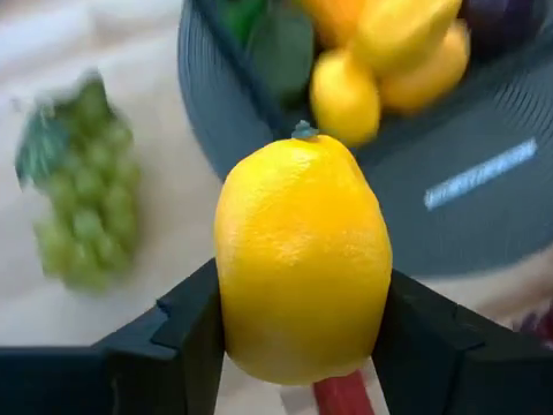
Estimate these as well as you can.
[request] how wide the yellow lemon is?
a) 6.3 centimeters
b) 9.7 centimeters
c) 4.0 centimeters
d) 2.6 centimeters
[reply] c)
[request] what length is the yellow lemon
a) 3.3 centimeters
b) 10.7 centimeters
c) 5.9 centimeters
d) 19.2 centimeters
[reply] c)
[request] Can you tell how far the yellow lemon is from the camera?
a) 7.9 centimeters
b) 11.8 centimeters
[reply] a)
